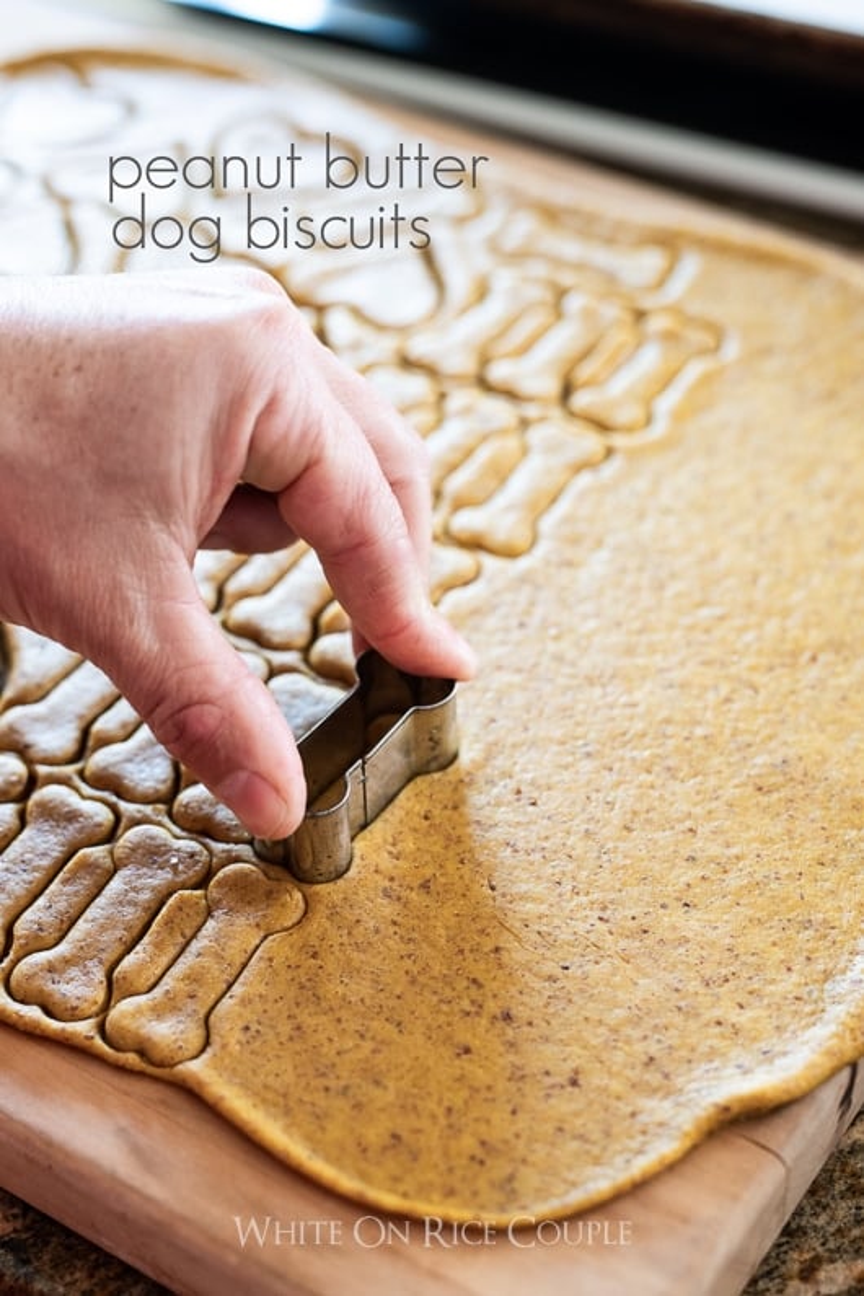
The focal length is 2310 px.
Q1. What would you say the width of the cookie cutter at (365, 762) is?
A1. 2.4 centimeters

